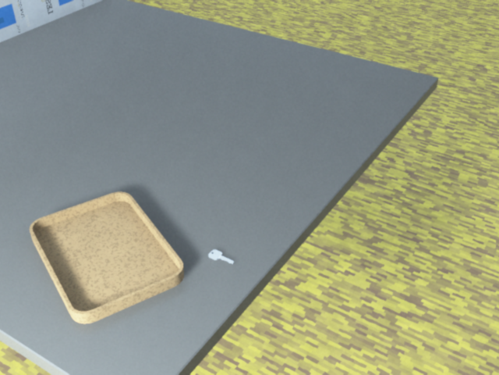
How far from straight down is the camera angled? Approximately 53°.
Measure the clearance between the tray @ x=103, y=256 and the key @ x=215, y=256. Approximately 0.049 m.
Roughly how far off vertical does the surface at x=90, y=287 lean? Approximately 90°.
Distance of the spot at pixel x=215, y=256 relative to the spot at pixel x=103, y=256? Approximately 0.182 m.
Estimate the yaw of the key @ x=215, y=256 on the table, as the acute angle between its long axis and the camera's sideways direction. Approximately 33°.
